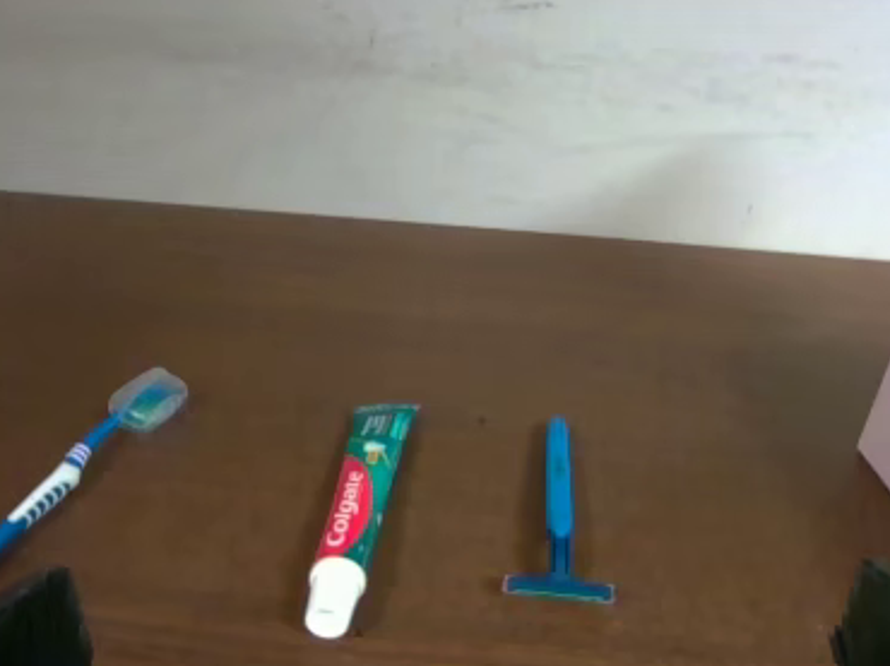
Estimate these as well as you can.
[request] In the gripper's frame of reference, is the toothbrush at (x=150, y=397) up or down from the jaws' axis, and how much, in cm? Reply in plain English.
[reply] The up/down offset of the toothbrush at (x=150, y=397) from the tool axis, in gripper coordinates, is 13.1 cm down.
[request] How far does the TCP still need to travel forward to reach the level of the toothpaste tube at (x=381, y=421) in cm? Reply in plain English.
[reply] In the gripper's forward direction, the gap from the tips to the toothpaste tube at (x=381, y=421) measures 25.0 cm.
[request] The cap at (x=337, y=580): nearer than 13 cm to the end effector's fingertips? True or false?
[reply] False
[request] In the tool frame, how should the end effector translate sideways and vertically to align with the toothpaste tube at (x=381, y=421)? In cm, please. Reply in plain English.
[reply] In the gripper frame, pointing the fingers straight at the toothpaste tube at (x=381, y=421) calls for a shift of 4.4 cm left and 13.5 cm down.
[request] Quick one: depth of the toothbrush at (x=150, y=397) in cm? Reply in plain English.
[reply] The camera sees the toothbrush at (x=150, y=397) at a depth of 39.1 cm.
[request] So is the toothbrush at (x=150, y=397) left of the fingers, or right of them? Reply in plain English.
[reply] In this image, the toothbrush at (x=150, y=397) sits on the gripper's left.
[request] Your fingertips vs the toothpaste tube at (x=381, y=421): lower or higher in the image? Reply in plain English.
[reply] The fingertips are lower in the image.
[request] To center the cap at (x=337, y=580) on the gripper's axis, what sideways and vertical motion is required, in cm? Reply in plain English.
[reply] To center the cap at (x=337, y=580) on the tool axis, the gripper moves 4.9 cm left and 13.6 cm down.
